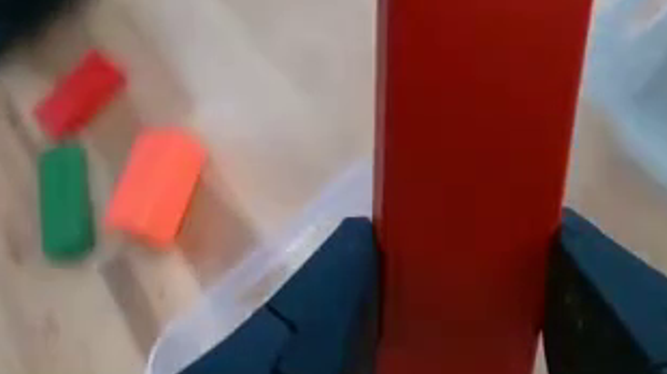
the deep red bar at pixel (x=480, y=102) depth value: 8.4 cm
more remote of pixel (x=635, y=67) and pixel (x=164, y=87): pixel (x=164, y=87)
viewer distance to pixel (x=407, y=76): 8.4 cm
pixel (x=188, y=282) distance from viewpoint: 37.9 cm
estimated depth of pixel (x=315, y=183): 37.6 cm
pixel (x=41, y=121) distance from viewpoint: 45.5 cm
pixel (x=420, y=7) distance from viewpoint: 8.0 cm
